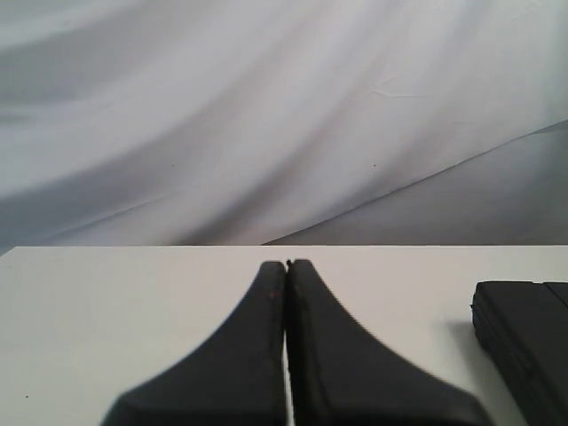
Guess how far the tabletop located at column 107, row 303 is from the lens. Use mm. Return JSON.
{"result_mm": 562}
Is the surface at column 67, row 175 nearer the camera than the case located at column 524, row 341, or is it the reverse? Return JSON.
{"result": "case located at column 524, row 341"}
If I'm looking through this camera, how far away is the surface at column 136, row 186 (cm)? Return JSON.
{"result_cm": 93.0}
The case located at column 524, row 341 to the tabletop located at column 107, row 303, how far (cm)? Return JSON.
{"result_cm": 46.8}
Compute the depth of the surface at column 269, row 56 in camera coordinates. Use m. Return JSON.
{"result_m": 0.859}
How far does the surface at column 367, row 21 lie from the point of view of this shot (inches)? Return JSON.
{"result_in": 33.5}
